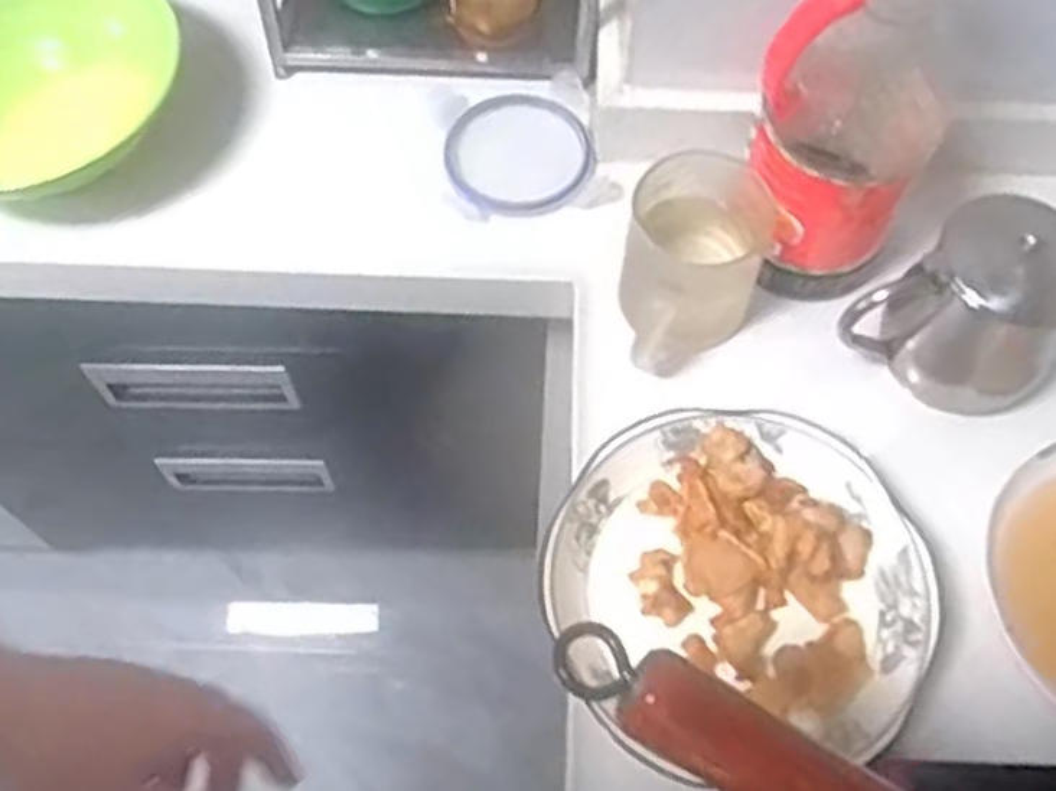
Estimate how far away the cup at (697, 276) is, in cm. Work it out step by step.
Endpoints: (703, 150), (670, 376)
Real span ≈ 13.3 cm
Apparent span = √((703 − 670)² + (376 − 150)²) = 228 px
Focal length ≈ 1040 px
Distance from the camera = focal length × real span / apparent span = 1040 × 13.3 / 228 = 60.7 cm
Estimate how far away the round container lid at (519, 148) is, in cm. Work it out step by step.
Endpoints: (443, 155), (595, 155)
Real span ≈ 10.2 cm
Apparent span = 595 − 443 = 152 px
Distance from the camera = focal length × real span / apparent span = 1040 × 10.2 / 152 = 69.8 cm
